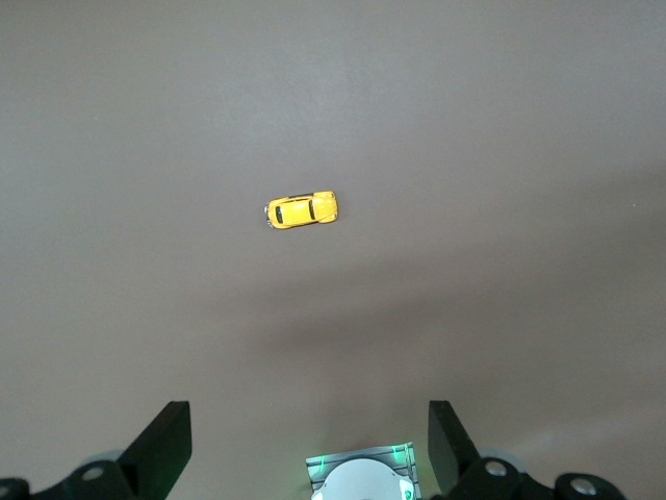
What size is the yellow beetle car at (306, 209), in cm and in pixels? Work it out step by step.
True span ≈ 10.7 cm
Edge pixels: (266, 215), (336, 205)
Span in pixels = √((336 - 266)² + (215 - 205)²) = 71 px
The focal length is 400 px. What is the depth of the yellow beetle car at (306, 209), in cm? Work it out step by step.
Depth = focal length · true span / span in pixels = 400 · 10.7 / 71 = 60.3 cm
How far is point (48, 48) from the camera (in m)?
0.578
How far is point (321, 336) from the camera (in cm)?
67.6
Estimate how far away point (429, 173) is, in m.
0.620
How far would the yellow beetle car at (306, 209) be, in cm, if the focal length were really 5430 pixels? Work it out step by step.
Depth = focal length · true span / span in pixels = 5430 · 10.7 / 71 = 818.3 cm
